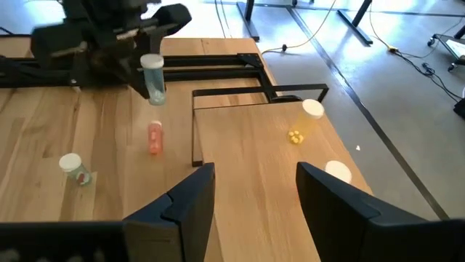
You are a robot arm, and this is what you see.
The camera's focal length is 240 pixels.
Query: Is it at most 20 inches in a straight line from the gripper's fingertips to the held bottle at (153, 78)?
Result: yep
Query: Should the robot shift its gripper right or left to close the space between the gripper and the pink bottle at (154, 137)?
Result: left
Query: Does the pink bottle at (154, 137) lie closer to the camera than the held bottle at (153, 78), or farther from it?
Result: farther
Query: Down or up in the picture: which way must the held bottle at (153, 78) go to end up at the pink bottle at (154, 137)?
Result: down
